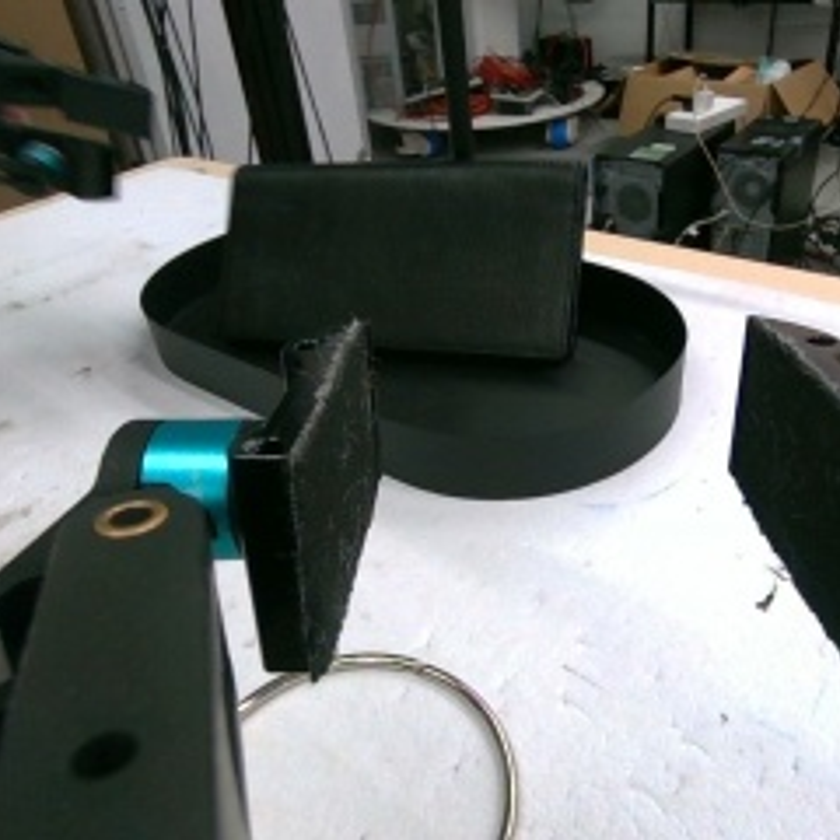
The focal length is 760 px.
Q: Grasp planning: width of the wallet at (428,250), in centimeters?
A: 8.9 centimeters
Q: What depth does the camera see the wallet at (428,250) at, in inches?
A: 14.3 inches
